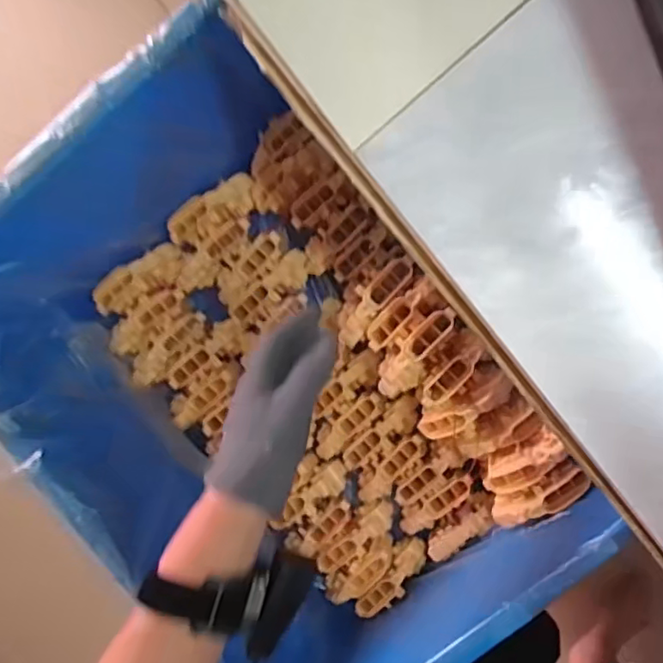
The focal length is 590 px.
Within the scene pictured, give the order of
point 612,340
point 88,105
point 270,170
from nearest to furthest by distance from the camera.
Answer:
point 612,340 → point 88,105 → point 270,170

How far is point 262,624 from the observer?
1.269 feet

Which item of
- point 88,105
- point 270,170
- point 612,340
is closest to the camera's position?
point 612,340

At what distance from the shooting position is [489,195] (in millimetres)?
366

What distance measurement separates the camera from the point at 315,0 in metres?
0.386

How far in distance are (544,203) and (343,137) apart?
5.19 inches

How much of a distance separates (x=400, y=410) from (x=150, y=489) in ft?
0.833

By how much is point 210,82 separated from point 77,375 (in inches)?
12.10

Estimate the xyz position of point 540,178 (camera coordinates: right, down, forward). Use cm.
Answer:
(13.2, -9.4, 35.9)

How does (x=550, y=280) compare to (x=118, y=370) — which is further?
(x=118, y=370)

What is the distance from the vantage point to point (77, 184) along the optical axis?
572 millimetres

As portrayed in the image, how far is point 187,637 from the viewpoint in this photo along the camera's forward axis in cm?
34.6

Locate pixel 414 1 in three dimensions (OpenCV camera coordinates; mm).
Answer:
(55, -195, 375)

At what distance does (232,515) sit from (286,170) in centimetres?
37.8

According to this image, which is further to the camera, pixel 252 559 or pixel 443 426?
pixel 443 426

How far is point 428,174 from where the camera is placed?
37.6cm

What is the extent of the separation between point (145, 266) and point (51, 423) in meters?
0.197

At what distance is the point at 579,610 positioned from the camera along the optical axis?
94.7 cm

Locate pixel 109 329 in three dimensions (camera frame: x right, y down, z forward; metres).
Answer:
(-0.225, 0.005, 0.696)

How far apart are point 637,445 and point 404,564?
34.7 centimetres

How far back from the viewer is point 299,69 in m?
0.398

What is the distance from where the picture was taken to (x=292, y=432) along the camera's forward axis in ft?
1.271

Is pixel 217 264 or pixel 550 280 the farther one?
pixel 217 264
